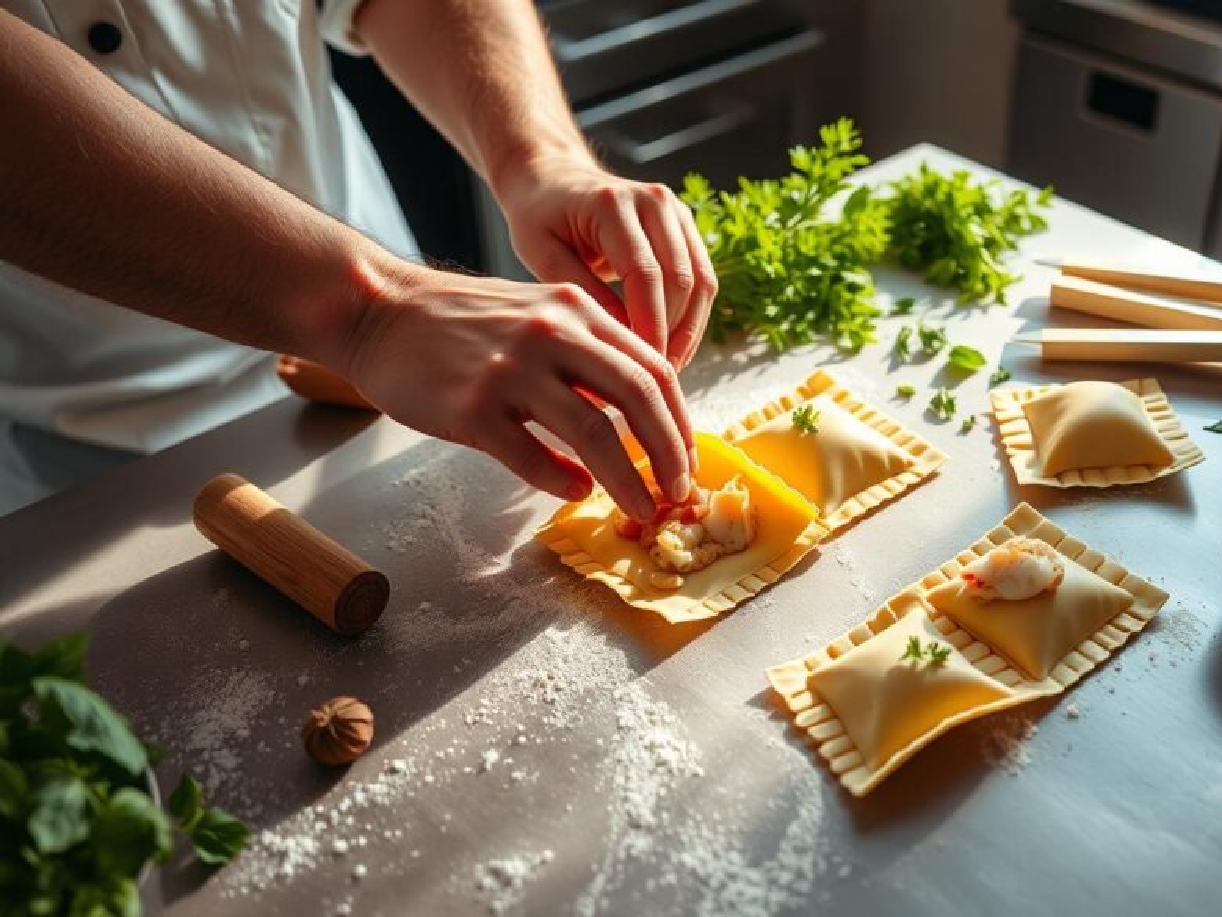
- How far away does the uncooked ravioli at pixel 898,690 sit from the point where this was shot?
- The camera is separated from the uncooked ravioli at pixel 898,690 by 733 millimeters.
